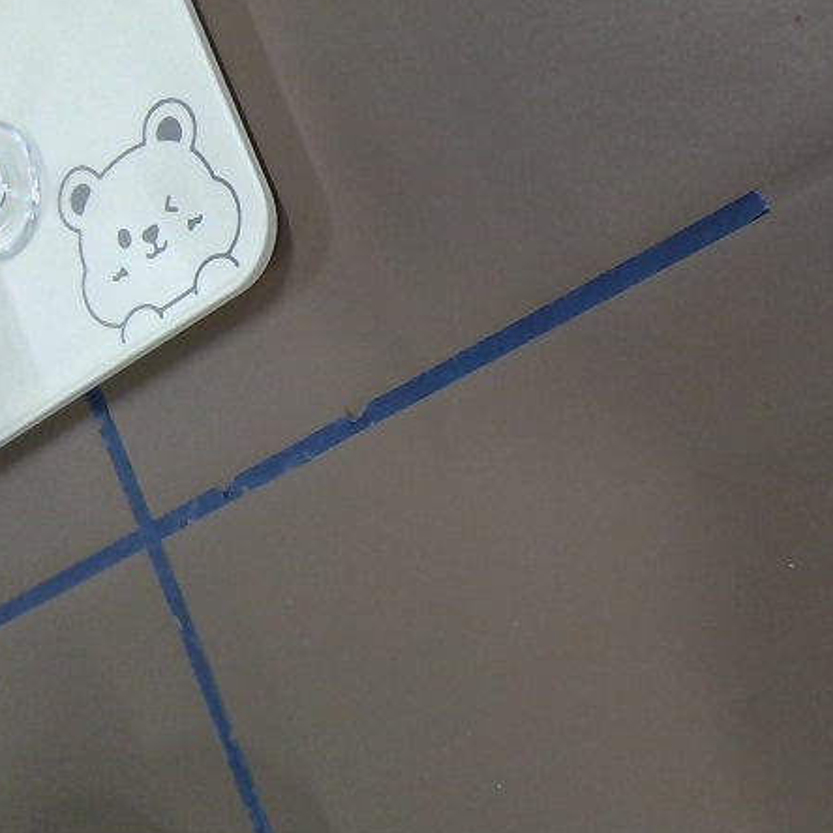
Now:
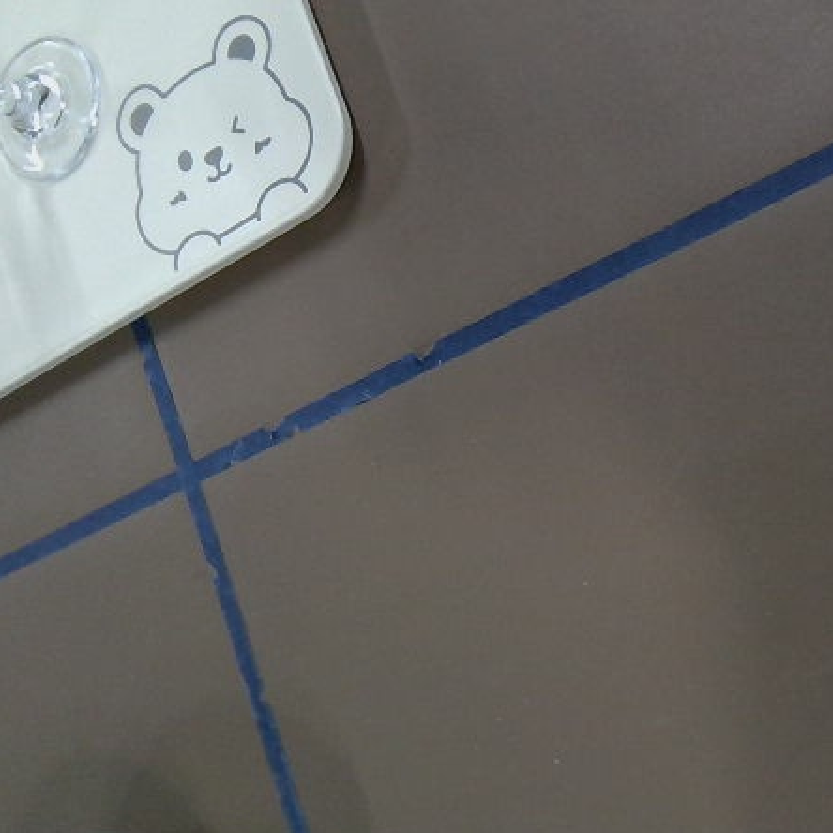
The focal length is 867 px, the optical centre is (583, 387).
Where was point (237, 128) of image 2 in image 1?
[170, 206]
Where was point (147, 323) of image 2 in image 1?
[100, 392]
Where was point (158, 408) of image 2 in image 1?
[116, 472]
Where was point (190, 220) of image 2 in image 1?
[133, 294]
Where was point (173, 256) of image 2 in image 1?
[120, 329]
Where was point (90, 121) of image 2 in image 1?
[33, 201]
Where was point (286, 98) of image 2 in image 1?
[213, 177]
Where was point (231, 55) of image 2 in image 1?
[160, 136]
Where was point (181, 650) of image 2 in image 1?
[154, 696]
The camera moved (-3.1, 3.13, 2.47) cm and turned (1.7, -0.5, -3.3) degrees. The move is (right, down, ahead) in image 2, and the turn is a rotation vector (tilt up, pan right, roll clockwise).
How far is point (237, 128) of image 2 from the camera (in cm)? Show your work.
Same point in image 1: (170, 206)
Lens distortion: small
Corrected for the turn = (170, 206) rotated by (-1.7, 0.5, 3.3) degrees = (192, 210)
Parallax in y = 210 - 128 = 82 px
Pixels from centre = 210 - 387 = -177 px
Depth = (focal length · move down - pixels from centre · move ahead) / parallax = (867 · 3.13 - (-177) · 2.47) / 82 = (2713.71 - (-437.19)) / 82 = 3150.9 / 82 = 38.4 cm
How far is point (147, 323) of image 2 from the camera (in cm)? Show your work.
Same point in image 1: (100, 392)
Lens distortion: small
Corrected for the turn = (100, 392) rotated by (-1.7, 0.5, 3.3) degrees = (110, 390)
Parallax in y = 390 - 323 = 67 px
Pixels from centre = 390 - 387 = 3 px
Depth = (focal length · move down - pixels from centre · move ahead) / parallax = (867 · 3.13 - 3 · 2.47) / 67 = (2713.71 - 7.41) / 67 = 2706.3 / 67 = 40.4 cm
